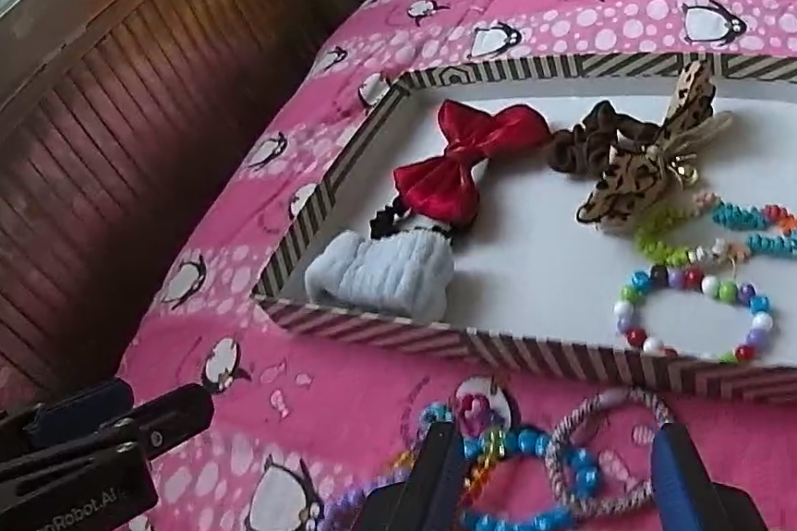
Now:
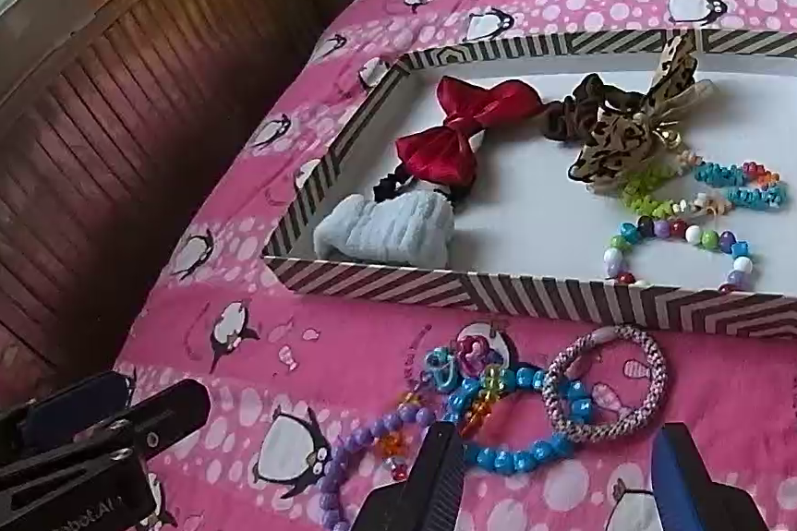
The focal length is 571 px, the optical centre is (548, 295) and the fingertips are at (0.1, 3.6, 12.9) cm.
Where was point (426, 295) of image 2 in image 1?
[423, 345]
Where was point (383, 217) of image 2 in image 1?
[378, 260]
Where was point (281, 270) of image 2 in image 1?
[272, 310]
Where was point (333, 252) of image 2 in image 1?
[325, 296]
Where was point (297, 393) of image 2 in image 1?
[289, 443]
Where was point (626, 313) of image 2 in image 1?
[636, 375]
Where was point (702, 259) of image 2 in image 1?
[719, 315]
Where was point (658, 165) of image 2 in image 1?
[673, 205]
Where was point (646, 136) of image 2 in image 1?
[660, 172]
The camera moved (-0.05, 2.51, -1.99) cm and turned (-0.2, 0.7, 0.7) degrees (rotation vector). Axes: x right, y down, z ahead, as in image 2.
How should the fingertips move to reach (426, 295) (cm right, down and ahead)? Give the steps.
Match in image 1: (423, 345)
Lens distortion: small
Without the rotation = (423, 345) rotated by (0.2, -0.7, -0.7) degrees = (416, 345)
Parallax in y = 345 - 295 = 50 px
Pixels from centre = 345 - 295 = 50 px
Depth = (focal length × move down - pixels from centre × move ahead) / parallax = (571 × 2.51 - 50 × (-1.99)) / 50 = (1433.21 - (-99.5)) / 50 = 1532.71 / 50 = 30.7 cm
Right of the camera ≈ -6.7 cm
Down from the camera ≈ 0.0 cm
Offset = (right, down, depth) - fingertips = (-6.7, 0.0, 30.7) - (0.1, 3.6, 12.9) = (-6.8, -3.6, 17.8) cm
Between the fingers? no
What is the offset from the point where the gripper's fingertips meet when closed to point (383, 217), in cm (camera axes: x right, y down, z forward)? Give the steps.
Match in image 1: (378, 260)
Lens distortion: small
Without the rotation = (378, 260) rotated by (0.2, -0.7, -0.7) degrees = (370, 260)
Parallax in y = 260 - 217 = 43 px
Pixels from centre = 260 - 295 = -35 px
Depth = (focal length × move down - pixels from centre × move ahead) / parallax = (571 × 2.51 - (-35) × (-1.99)) / 43 = (1433.21 - 69.65) / 43 = 1363.56 / 43 = 31.7 cm
Right of the camera ≈ -9.5 cm
Down from the camera ≈ -4.5 cm
Offset = (right, down, depth) - fingertips = (-9.5, -4.5, 31.7) - (0.1, 3.6, 12.9) = (-9.6, -8.1, 18.8) cm
Between the fingers? no
